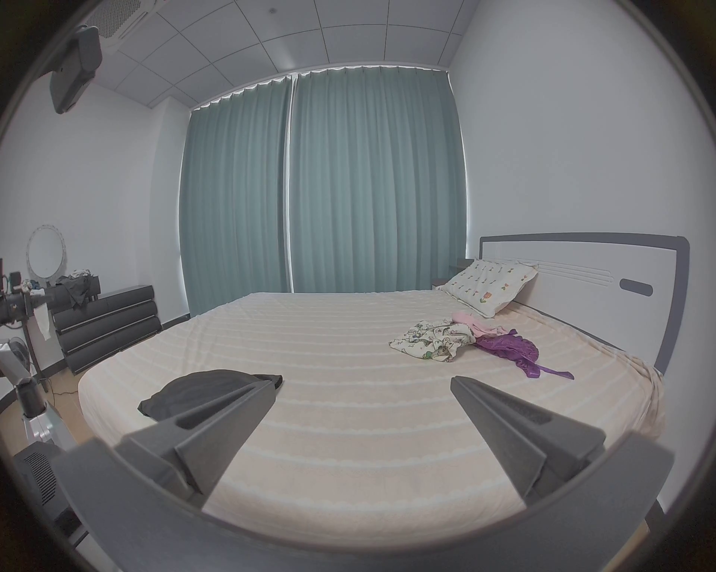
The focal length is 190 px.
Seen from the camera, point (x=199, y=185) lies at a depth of 175 centimeters.
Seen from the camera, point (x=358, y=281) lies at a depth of 191 centimeters.
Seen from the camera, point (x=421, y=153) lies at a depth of 163 centimeters.
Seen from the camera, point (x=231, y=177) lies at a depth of 174 centimeters.
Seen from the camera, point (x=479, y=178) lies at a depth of 138 centimeters.
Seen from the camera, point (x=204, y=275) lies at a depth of 196 centimeters.
